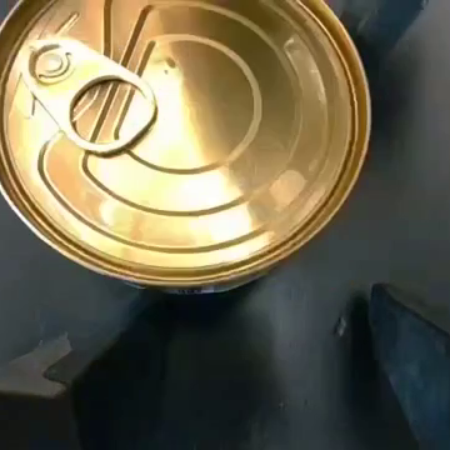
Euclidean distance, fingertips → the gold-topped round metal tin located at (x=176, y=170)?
Right now, the gold-topped round metal tin is 1.7 inches from the gripper tips.
